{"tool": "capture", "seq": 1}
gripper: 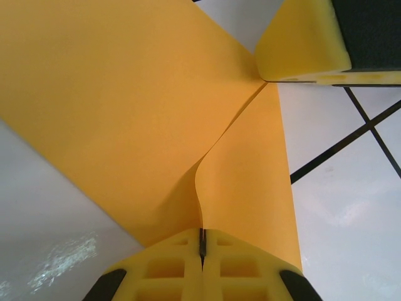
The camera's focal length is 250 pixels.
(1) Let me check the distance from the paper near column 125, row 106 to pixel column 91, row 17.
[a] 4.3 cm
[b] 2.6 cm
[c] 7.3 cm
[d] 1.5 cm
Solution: a
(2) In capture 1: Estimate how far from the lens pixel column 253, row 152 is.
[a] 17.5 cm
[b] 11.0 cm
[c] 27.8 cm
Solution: b
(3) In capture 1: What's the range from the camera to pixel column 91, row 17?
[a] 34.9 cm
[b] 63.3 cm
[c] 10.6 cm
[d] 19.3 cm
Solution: c
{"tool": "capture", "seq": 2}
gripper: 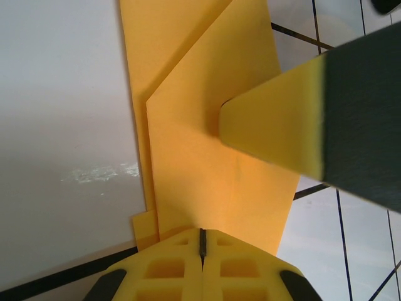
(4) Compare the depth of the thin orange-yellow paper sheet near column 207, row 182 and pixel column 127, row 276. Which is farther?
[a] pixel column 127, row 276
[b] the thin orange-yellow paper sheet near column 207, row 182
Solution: b
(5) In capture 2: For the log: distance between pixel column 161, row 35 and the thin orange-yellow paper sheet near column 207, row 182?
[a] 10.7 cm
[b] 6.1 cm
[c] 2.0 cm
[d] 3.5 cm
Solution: b
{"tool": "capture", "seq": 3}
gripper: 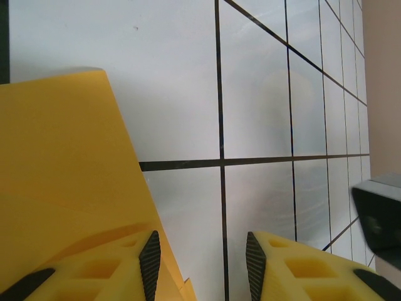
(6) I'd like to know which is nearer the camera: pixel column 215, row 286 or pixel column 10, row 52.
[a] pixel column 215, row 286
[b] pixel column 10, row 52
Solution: b
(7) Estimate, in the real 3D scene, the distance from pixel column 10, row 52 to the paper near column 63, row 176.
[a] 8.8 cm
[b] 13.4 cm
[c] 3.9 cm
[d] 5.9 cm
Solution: c
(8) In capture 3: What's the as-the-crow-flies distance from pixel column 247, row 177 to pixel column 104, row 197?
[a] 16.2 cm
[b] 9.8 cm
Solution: b
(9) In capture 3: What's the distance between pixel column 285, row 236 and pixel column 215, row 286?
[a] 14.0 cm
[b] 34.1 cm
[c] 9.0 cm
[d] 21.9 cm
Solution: c
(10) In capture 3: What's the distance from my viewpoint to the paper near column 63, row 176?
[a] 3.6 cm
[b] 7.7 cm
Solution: b
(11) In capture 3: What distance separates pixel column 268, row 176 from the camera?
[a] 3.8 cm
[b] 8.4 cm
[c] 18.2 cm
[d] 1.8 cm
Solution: c
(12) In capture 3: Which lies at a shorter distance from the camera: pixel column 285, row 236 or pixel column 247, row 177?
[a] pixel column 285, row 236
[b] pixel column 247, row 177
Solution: b
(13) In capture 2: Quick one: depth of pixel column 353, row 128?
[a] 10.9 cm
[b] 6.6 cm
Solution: b
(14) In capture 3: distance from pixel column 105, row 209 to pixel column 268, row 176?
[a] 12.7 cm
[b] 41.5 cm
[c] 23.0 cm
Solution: a
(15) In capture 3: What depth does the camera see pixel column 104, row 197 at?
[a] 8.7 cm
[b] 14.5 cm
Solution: a
